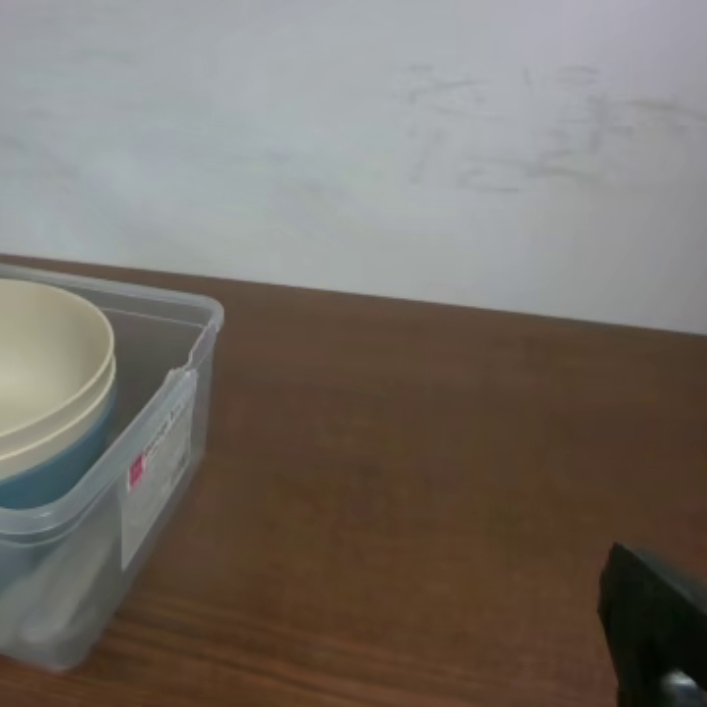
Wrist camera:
### In the left-right direction, how far is the blue bowl at 42,484 from the fingers? No need to be exact.
Left 99mm

### how far till the fingertips are even with the blue bowl at 42,484
No need to be exact.
161mm

### Ignoring left-right and up-down, how far ahead of the fingers along the approach axis is the container at 46,560? No need to be exact.
101mm

### How far do the fingertips need to slide left or right to match up with the container at 46,560? No need to be exact.
Left 77mm

